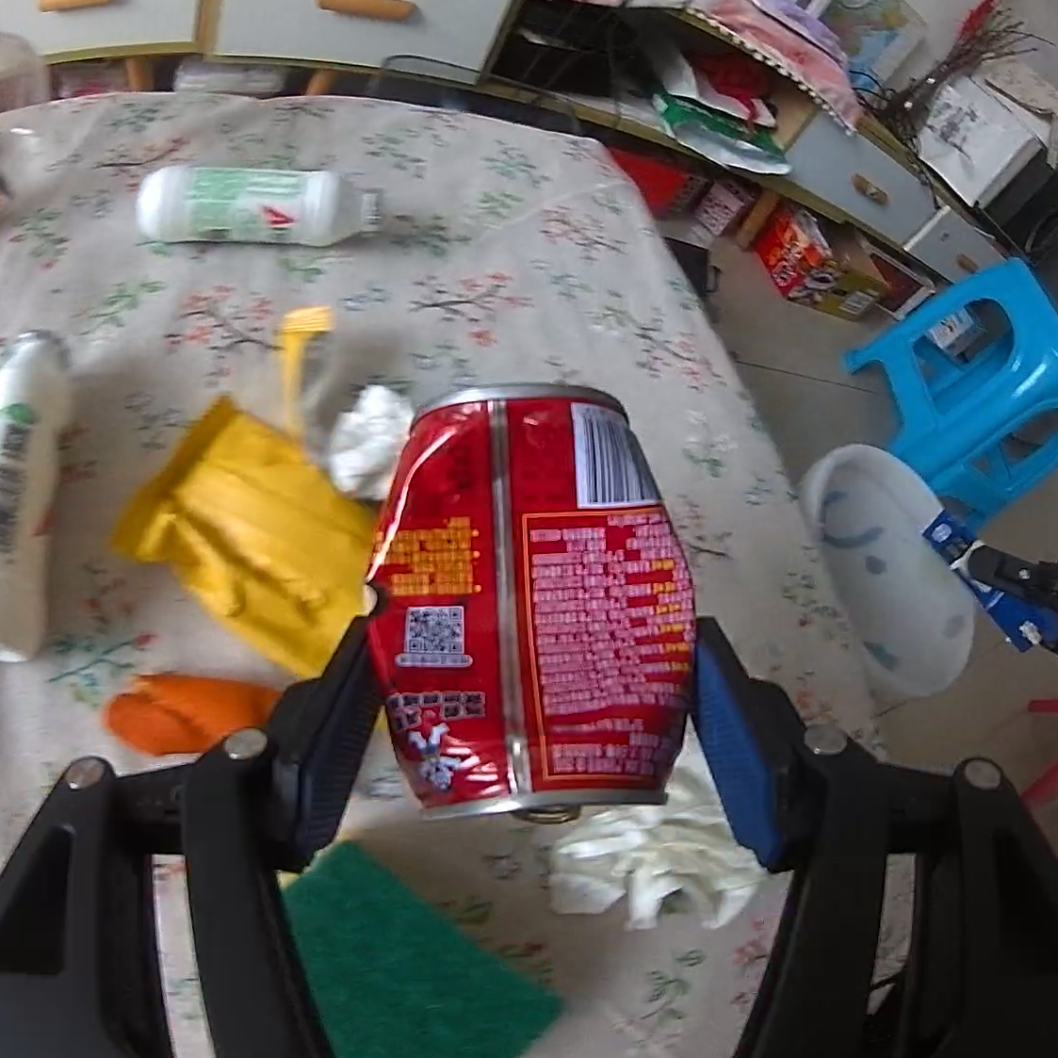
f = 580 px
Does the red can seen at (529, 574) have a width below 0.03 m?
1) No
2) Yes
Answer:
1
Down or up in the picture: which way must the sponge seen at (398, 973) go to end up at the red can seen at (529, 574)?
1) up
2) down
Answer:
1
